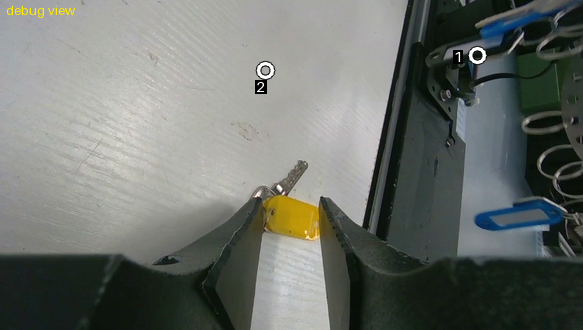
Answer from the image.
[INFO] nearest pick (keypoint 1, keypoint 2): keypoint 2
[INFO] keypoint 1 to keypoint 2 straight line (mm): 239
